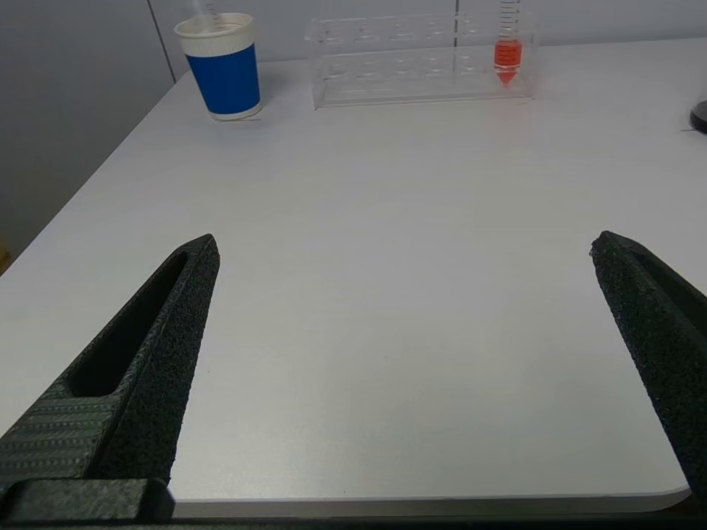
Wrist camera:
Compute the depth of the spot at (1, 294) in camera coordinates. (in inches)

13.2 inches.

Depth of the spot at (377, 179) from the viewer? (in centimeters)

40.2 centimeters.

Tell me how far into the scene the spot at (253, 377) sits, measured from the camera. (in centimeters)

26.0 centimeters.

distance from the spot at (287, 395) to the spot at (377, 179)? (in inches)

8.5 inches.

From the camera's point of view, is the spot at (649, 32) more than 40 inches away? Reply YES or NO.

NO.

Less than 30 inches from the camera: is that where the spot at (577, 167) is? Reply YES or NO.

YES.

